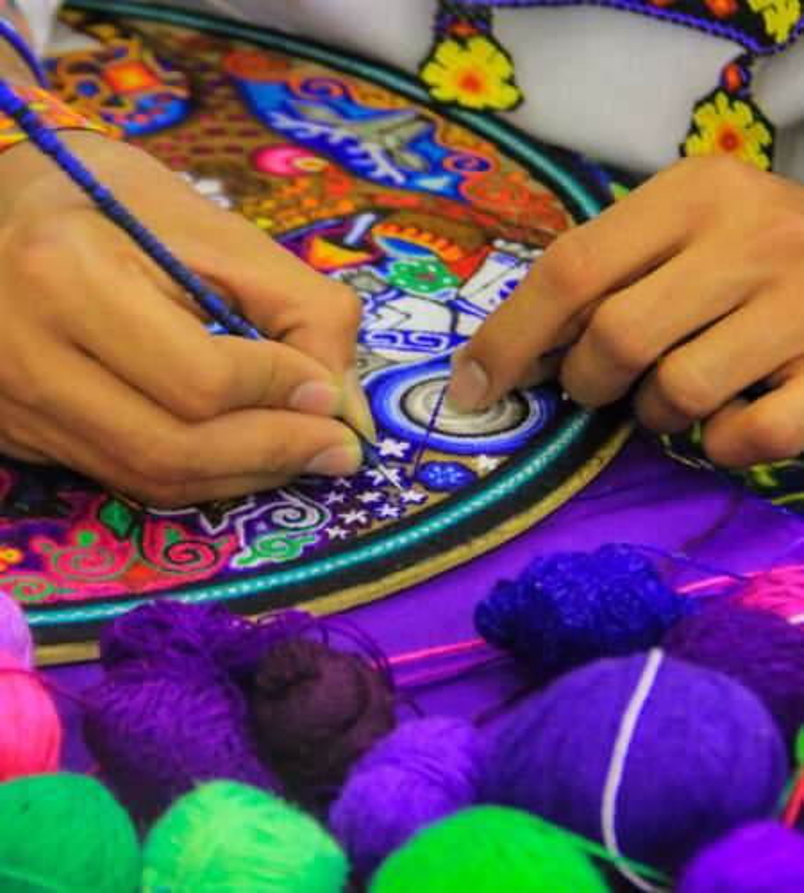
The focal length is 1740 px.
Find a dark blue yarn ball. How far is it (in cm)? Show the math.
Pixel: (579, 609)
Edges: (476, 625), (688, 597)
Size in the image = √((688 − 476)² + (625 − 597)²) = 214 px
Actual size ≈ 6.4 cm
Depth = focal length × actual size ÷ size in the image = 1740 × 6.4 ÷ 214 = 52.0 cm
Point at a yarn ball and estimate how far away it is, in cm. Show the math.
Pixel: (661, 758)
Edges: (490, 751), (787, 761)
Size in the image = √((787 − 490)² + (761 − 751)²) = 297 px
Actual size ≈ 7.6 cm
Depth = focal length × actual size ÷ size in the image = 1740 × 7.6 ÷ 297 = 44.5 cm
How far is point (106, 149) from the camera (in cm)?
64.7
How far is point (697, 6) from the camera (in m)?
0.721
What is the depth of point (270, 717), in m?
0.490
